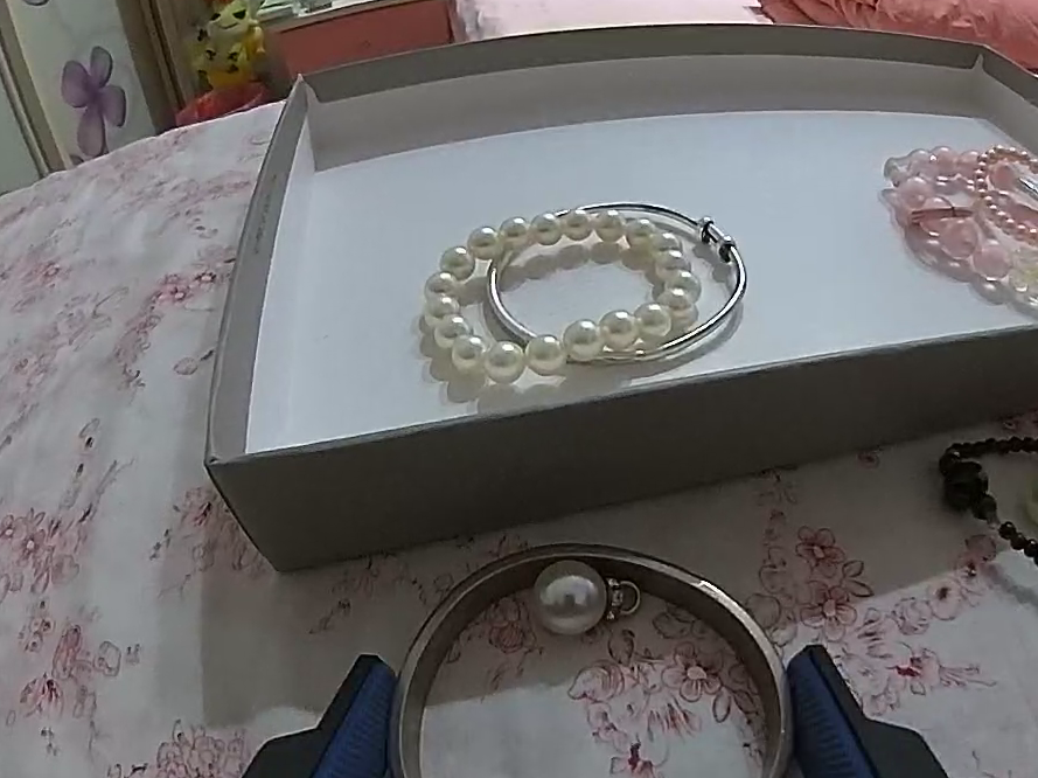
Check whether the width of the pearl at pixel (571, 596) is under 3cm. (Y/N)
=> Y.
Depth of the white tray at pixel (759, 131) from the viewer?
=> ~25.6cm.
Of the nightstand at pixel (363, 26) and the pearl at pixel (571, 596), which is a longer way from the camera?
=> The nightstand.
